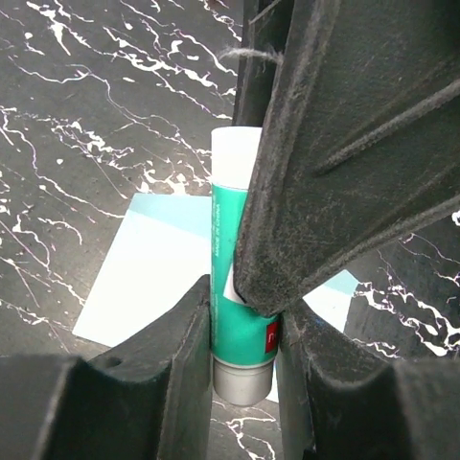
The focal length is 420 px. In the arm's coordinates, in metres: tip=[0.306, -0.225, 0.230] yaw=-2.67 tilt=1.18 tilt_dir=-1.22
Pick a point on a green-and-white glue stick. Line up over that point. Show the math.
Green-and-white glue stick: at (245, 331)
Going straight down, the gripper lands at: (244, 283)
Error right in the image ≈ -0.011 m
Error up in the image ≈ -0.019 m
Image right, in the arm's axes = (cos(yaw), sin(yaw)) = (cos(-2.67), sin(-2.67)) = (-0.891, -0.454)
Image up, in the arm's axes = (-sin(yaw), cos(yaw)) = (0.454, -0.891)
Move = error right × image right + error up × image up = -0.011 × (-0.891, -0.454) + (-0.019) × (0.454, -0.891) = (0.001, 0.022) m
Target = tip + move = (0.306, -0.225) + (0.001, 0.022) = (0.307, -0.203) m
Distance to move = √(0.001² + 0.022²) = 0.022 m
Lined up before moving (within 0.02 m)? 0.022 ≥ 0.02, so no
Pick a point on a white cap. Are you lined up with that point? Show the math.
White cap: at (234, 139)
Going straight down, the gripper lands at: (244, 283)
Error right in the image ≈ -0.019 m
Error up in the image ≈ 0.022 m
Image right, in the arm's axes = (cos(yaw), sin(yaw)) = (cos(-2.67), sin(-2.67)) = (-0.891, -0.454)
Image up, in the arm's axes = (-sin(yaw), cos(yaw)) = (0.454, -0.891)
Move = error right × image right + error up × image up = -0.019 × (-0.891, -0.454) + 0.022 × (0.454, -0.891) = (0.027, -0.011) m
Target = tip + move = (0.306, -0.225) + (0.027, -0.011) = (0.333, -0.236) m
Distance to move = √(0.027² + (-0.011)²) = 0.029 m
Lined up (within 0.02 m)? 0.029 ≥ 0.02, so no
